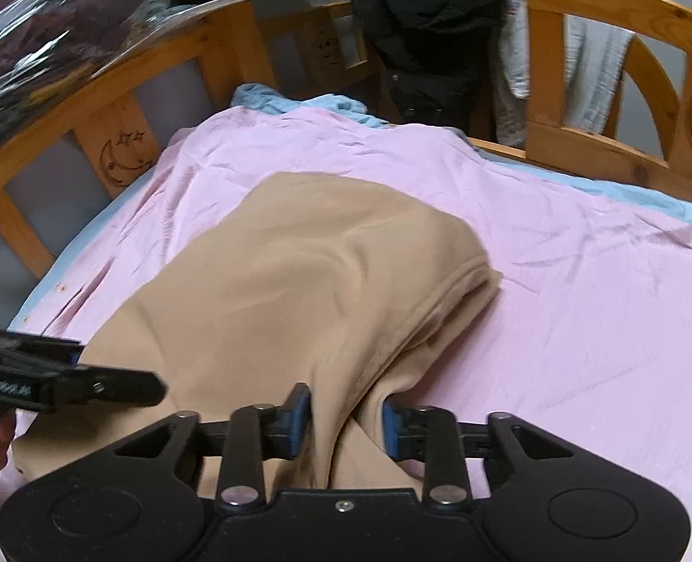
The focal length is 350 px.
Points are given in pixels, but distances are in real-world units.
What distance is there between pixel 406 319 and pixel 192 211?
32.1cm

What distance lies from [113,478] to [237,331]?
0.108 metres

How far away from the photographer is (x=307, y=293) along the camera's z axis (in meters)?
0.157

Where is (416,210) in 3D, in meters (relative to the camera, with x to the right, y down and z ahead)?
(0.038, -0.039, 0.188)

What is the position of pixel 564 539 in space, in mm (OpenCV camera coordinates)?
(34, 39, 36)

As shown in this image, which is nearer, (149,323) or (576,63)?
(149,323)

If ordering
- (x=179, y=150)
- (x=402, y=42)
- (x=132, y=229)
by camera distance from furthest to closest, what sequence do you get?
(x=402, y=42)
(x=179, y=150)
(x=132, y=229)

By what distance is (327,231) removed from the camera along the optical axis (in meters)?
0.175

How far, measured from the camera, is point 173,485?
0.170 ft

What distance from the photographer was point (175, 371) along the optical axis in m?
0.157

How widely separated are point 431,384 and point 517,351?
0.065 meters

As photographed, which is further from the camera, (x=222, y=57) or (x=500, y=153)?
(x=222, y=57)

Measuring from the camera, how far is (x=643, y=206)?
0.259 metres

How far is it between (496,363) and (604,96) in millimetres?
728

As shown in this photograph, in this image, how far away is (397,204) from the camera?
194mm

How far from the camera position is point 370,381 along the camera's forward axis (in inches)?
4.93

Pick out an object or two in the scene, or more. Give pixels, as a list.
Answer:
- clear plastic bag [32, 42]

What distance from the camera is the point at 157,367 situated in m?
0.164
